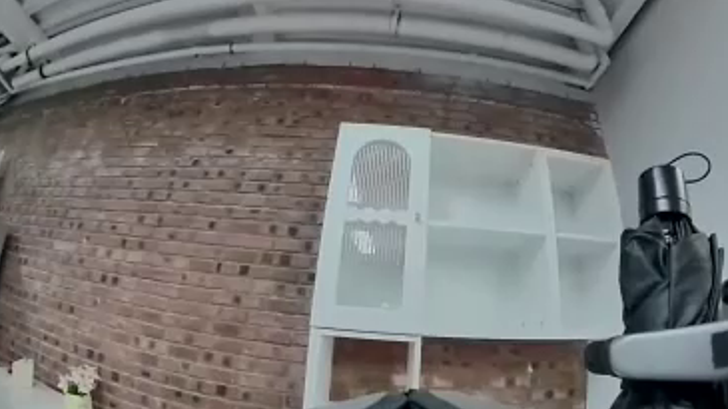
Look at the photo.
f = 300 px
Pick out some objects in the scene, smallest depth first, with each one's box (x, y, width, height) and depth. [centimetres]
black cap: [638, 164, 52, 59]; 19.1 cm
white display cabinet: [305, 124, 317, 283]; 93.8 cm

